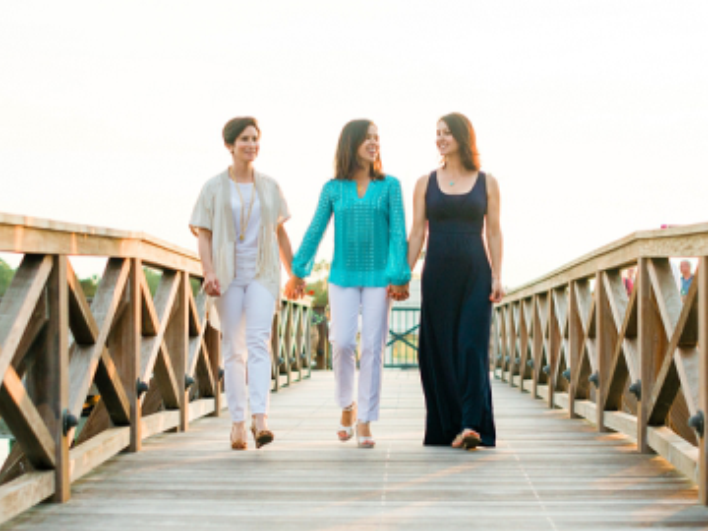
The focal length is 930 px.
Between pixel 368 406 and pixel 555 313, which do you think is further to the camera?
pixel 555 313

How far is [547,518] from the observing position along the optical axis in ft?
10.2

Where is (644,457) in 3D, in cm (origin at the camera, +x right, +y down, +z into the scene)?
(137, 90, 433)

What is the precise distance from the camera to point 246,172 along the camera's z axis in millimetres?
4598

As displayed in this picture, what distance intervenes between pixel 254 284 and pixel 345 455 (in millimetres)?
934

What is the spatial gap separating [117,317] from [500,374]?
7.30 meters

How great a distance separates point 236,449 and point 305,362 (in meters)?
7.62

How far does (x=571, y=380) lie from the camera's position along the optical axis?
6.19 m

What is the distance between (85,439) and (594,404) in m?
3.06

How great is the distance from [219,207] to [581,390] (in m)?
3.07

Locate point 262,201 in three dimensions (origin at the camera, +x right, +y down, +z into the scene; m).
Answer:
(-0.45, -0.31, 4.56)

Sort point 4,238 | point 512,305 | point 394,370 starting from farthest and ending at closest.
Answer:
1. point 394,370
2. point 512,305
3. point 4,238

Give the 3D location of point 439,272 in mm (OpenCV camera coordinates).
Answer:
(434, 35, 4683)

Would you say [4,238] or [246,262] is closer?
[4,238]

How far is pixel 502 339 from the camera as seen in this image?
446 inches

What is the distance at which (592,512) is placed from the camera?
320 centimetres

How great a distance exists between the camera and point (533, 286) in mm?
8247

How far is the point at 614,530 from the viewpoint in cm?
295

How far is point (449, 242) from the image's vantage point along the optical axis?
4.68 meters

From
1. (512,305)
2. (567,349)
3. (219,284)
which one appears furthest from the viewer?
(512,305)

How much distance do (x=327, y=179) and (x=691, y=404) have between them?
6.96ft

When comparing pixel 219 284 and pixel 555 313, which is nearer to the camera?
pixel 219 284

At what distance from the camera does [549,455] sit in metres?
4.44
